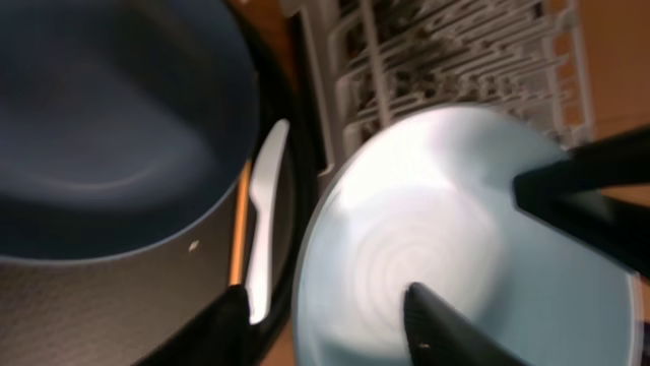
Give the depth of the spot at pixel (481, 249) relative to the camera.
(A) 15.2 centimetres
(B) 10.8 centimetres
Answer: (A) 15.2 centimetres
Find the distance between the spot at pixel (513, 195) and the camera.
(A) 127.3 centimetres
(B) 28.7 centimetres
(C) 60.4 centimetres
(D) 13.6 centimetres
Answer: (D) 13.6 centimetres
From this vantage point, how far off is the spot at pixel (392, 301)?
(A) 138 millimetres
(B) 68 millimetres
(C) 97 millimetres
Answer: (A) 138 millimetres
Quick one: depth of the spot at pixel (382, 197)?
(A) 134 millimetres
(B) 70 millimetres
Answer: (A) 134 millimetres
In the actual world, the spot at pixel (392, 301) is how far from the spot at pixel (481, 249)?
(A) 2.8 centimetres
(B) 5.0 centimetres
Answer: (B) 5.0 centimetres
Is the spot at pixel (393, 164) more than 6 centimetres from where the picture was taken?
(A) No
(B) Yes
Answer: (B) Yes
